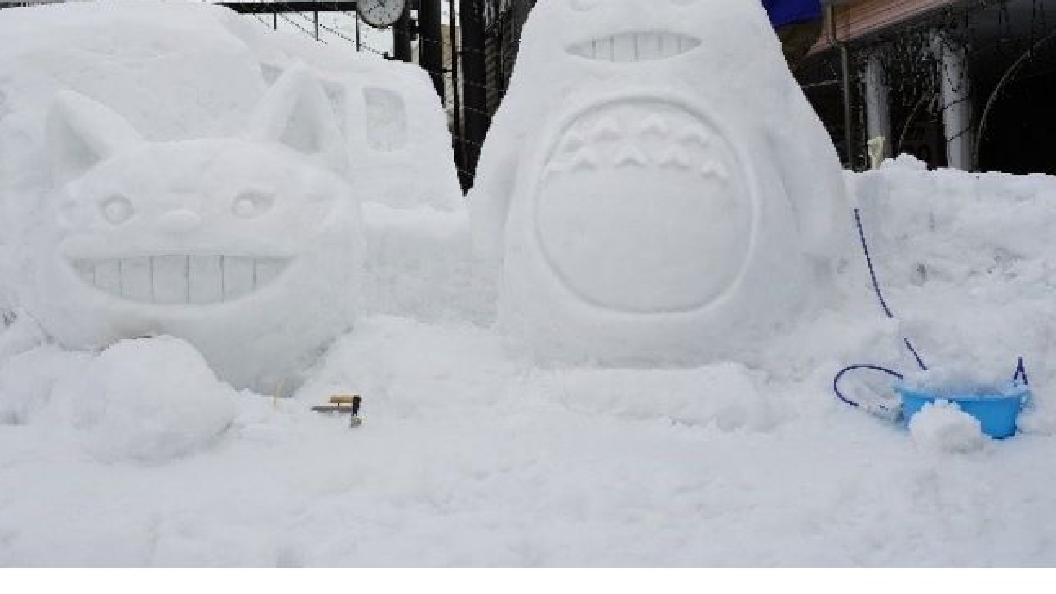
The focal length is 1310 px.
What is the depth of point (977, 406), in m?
3.658
